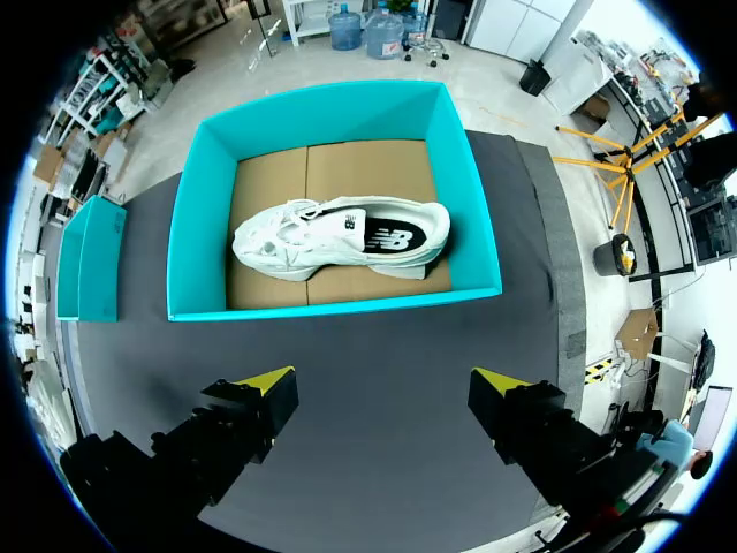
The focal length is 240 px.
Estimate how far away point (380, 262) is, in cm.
26.8
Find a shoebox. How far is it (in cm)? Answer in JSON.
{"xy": [372, 137], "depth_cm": 36.6}
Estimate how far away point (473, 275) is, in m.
0.267
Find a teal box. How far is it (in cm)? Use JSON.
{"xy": [364, 110], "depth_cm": 29.5}
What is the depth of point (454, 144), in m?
0.259
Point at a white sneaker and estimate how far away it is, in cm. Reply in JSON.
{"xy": [393, 235], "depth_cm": 30.3}
